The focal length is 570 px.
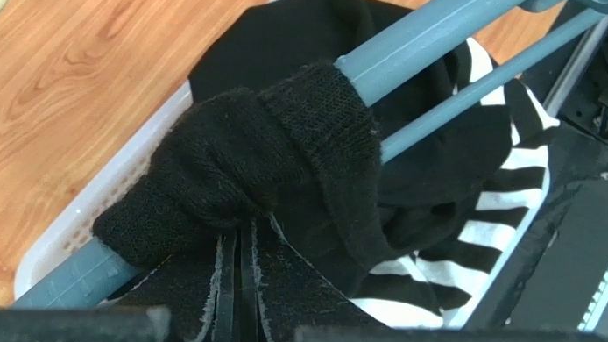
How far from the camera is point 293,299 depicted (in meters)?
0.081

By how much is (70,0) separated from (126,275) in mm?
527

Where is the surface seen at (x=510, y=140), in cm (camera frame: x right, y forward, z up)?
(12.7, 36.8, 1.9)

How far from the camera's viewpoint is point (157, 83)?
1.773ft

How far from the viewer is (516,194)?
1.443 ft

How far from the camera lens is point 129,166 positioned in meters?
0.415

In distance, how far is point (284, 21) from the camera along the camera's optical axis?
406 mm

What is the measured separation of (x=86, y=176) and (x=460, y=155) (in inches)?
13.15

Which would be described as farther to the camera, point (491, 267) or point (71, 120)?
point (71, 120)

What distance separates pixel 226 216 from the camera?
102 mm

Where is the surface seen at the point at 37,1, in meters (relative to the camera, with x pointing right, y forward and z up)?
(-0.272, 0.543, 0.172)

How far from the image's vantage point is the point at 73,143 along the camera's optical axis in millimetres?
513

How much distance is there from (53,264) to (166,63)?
0.234 m

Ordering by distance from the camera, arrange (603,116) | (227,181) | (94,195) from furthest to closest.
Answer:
1. (603,116)
2. (94,195)
3. (227,181)

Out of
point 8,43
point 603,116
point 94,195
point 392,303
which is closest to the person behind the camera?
point 392,303

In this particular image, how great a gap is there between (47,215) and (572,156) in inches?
19.77

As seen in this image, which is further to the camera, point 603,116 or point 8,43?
point 603,116

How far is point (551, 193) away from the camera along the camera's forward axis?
57.1cm

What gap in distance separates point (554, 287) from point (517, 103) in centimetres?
19.5

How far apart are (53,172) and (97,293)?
44.4cm

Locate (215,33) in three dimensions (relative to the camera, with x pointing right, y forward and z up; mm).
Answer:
(-90, 563, 139)

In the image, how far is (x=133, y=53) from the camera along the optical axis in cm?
54.5

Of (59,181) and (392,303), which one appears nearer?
(392,303)
